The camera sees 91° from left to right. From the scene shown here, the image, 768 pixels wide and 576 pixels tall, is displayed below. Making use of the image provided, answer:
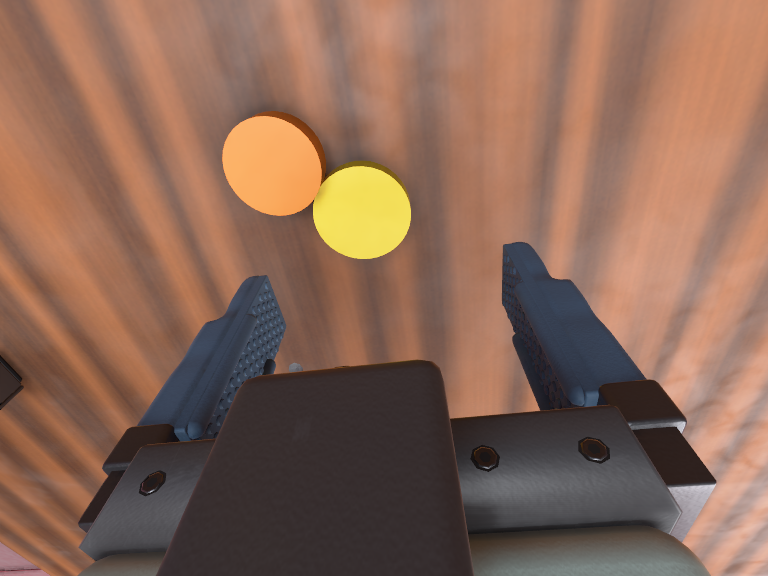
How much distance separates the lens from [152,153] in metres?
0.179

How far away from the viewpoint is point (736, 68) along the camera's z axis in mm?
156

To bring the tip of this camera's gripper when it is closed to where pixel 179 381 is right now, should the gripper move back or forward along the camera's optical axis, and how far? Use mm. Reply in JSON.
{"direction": "back", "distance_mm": 52}

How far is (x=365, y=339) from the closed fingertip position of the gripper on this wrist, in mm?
90

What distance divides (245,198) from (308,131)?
0.043 m

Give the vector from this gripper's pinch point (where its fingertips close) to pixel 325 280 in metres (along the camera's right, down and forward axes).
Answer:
(-0.035, -0.004, 0.059)

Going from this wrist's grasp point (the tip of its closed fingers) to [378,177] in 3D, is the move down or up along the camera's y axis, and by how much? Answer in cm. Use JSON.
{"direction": "up", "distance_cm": 5.1}

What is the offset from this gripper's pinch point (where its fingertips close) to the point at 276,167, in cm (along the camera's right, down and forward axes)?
(-4.9, -5.4, 1.0)

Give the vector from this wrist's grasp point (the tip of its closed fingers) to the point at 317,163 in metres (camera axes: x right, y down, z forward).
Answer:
(-0.031, -0.055, 0.008)

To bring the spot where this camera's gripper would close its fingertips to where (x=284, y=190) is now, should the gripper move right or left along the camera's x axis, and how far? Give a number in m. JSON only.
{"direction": "left", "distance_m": 0.047}

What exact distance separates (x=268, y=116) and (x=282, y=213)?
0.140ft

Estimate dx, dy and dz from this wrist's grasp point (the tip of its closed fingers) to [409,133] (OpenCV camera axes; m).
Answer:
(0.011, -0.071, 0.014)

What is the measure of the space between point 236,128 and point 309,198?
1.62 inches

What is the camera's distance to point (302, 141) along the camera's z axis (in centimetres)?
16.2

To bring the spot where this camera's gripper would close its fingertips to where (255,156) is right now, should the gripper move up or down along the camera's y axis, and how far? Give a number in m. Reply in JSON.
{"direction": "up", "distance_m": 0.058}

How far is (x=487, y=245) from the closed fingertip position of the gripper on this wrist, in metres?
0.074

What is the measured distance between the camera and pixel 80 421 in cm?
29.1

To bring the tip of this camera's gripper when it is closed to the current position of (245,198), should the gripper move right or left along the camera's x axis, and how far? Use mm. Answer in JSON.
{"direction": "left", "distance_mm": 66}

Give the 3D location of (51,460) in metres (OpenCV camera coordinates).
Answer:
(-0.284, 0.147, 0.321)

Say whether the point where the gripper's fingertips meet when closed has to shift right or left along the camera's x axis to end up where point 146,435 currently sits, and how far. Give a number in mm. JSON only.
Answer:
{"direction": "left", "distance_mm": 58}
